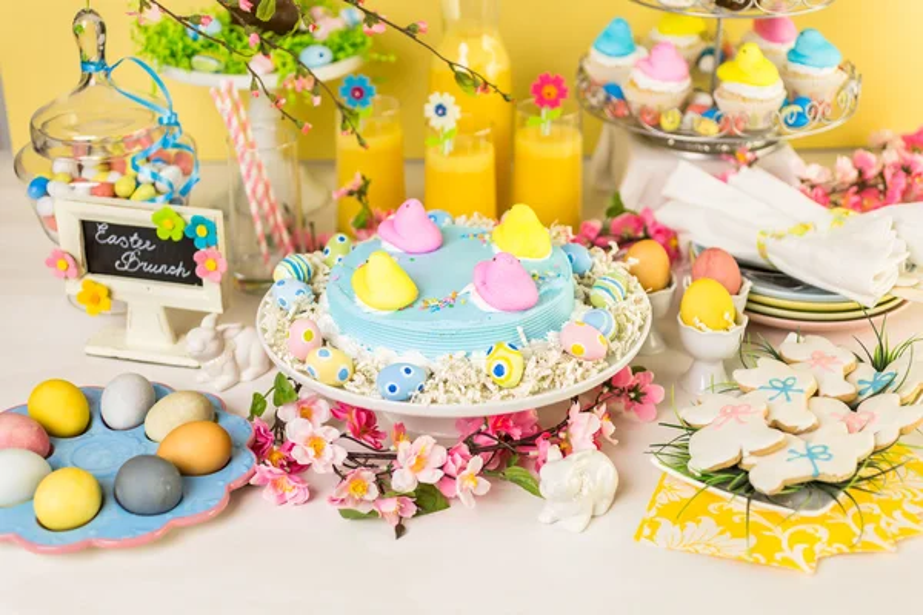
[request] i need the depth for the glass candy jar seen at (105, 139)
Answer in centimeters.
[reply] about 166.5 cm
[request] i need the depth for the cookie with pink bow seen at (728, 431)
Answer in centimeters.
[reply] about 144.4 cm
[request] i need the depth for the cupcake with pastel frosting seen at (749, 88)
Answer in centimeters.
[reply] about 177.5 cm
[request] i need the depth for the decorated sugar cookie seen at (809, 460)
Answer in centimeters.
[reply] about 141.0 cm
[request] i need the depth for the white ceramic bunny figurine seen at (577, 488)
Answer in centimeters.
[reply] about 142.2 cm
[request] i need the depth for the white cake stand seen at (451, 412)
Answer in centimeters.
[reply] about 143.6 cm
